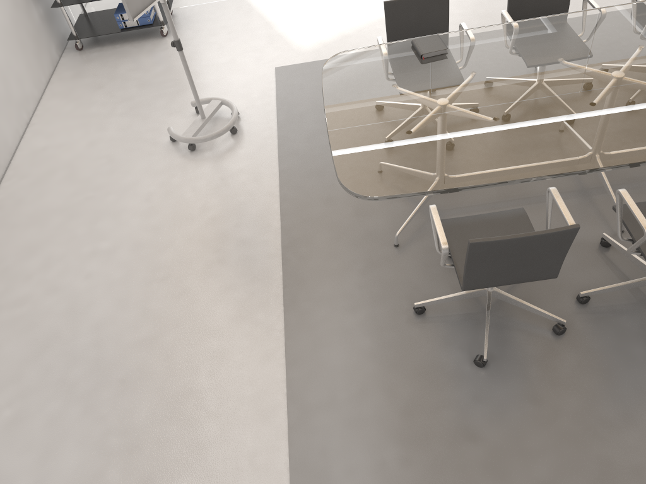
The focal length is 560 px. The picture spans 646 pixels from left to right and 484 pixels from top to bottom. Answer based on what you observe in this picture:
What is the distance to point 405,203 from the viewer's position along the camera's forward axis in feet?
11.3

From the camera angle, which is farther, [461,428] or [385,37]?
[385,37]

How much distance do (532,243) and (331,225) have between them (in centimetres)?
146

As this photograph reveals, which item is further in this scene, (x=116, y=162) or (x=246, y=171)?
(x=116, y=162)

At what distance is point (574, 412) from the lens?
2451 mm

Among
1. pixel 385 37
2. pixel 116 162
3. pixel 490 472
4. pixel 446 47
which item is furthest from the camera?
pixel 385 37

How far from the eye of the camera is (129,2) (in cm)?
327

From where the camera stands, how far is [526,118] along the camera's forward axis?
2.72 m

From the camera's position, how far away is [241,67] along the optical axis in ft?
15.9

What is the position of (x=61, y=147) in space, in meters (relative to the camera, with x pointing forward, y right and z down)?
(4.38, -2.05, -0.74)

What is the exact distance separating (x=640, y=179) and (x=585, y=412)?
161 centimetres

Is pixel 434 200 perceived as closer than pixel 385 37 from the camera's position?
Yes

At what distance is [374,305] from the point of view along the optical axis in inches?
117

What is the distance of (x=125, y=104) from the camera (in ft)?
15.3

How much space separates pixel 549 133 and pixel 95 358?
2563mm

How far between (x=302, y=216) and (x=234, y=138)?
1.05 meters

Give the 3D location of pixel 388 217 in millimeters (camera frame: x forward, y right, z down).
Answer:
(3394, 396, -147)

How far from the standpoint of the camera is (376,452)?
2.45m

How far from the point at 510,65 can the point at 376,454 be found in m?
2.13

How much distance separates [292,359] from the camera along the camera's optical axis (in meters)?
2.82

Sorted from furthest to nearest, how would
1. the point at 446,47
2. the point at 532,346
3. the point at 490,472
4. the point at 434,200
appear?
the point at 434,200 → the point at 446,47 → the point at 532,346 → the point at 490,472

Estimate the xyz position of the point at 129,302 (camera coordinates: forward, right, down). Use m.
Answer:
(3.21, -1.11, 0.35)

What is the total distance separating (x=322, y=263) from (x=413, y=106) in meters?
1.00
